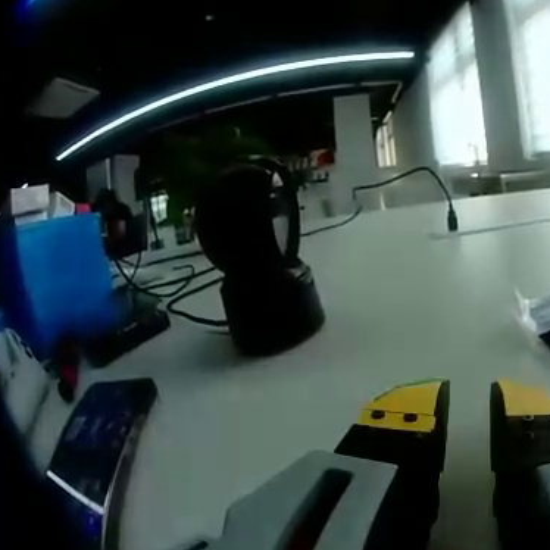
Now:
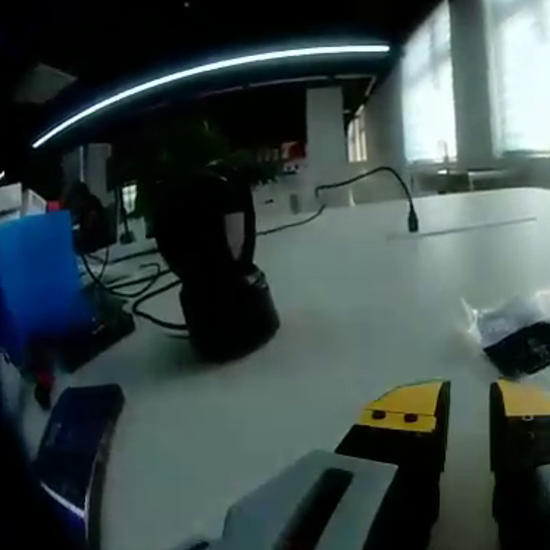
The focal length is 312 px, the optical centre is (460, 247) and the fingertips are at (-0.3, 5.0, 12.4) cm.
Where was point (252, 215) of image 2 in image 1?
[296, 210]
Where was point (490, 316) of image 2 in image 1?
[539, 306]
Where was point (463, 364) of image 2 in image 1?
[520, 351]
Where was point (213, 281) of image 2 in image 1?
[256, 275]
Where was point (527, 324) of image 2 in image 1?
out of view
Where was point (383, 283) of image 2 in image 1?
[426, 279]
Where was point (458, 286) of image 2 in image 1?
[502, 280]
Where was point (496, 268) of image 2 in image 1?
[537, 263]
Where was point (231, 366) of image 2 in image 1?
[273, 360]
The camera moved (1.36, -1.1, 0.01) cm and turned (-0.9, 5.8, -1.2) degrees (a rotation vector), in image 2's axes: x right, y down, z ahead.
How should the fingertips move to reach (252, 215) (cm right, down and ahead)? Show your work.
Same point in image 1: (296, 210)
Lens distortion: significant, but it mostly cancels in the depth
Without the rotation = (296, 210) rotated by (0.9, -5.8, 1.2) degrees = (254, 199)
Shift in y = 199 - 215 = -16 px
Pixels from centre = 199 - 247 = -48 px
Depth = (focal length * move down - pixels from centre * move ahead) / shift = (312 * (-1.1) - (-48) * 0.01) / (-16) = (-343.2 - (-0.48)) / (-16) = -342.72 / (-16) = 21.4 cm
Right of the camera ~ -17.0 cm
Down from the camera ~ -2.6 cm
Offset = (right, down, depth) - fingertips = (-17.0, -2.6, 21.4) - (-0.3, 5.0, 12.4) = (-16.7, -7.6, 9.0) cm
Is that point where the fingertips would close? no
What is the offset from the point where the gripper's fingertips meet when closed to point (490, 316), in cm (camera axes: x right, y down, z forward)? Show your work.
Same point in image 1: (539, 306)
Lens distortion: too large to triangulate
Depth ~ 24.1 cm
Right of the camera ~ 2.4 cm
Down from the camera ~ 5.5 cm
Offset = (right, down, depth) - fingertips = (2.4, 5.5, 24.1) - (-0.3, 5.0, 12.4) = (2.7, 0.5, 11.7) cm
Is that point where the fingertips would close? no
